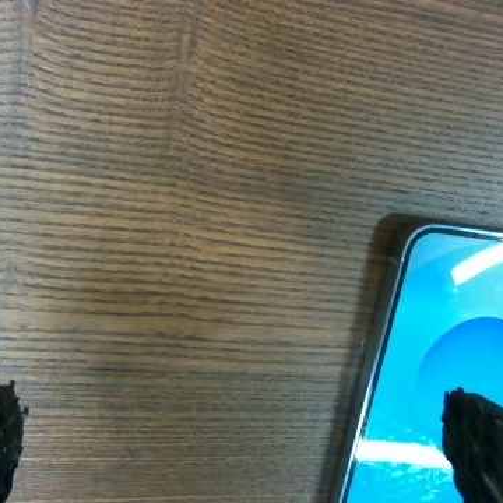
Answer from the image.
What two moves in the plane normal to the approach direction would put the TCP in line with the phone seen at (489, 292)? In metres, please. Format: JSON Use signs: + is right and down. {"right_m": 0.076, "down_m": -0.001}
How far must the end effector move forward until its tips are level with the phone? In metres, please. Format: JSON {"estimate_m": 0.048}
